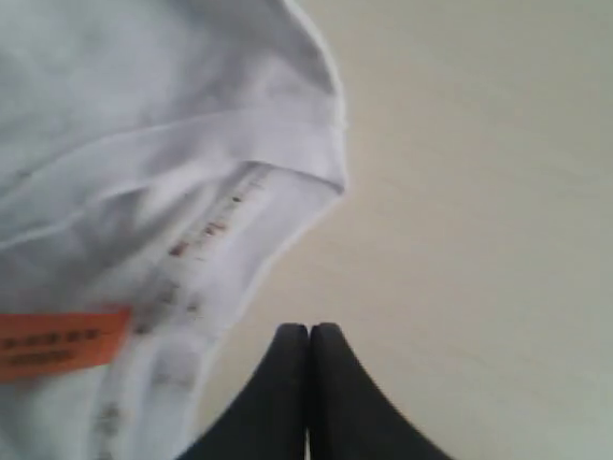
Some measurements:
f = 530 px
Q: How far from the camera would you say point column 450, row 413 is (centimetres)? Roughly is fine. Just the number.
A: 17
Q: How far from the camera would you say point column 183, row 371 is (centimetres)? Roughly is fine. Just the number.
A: 16
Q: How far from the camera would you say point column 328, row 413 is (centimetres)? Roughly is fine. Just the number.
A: 8
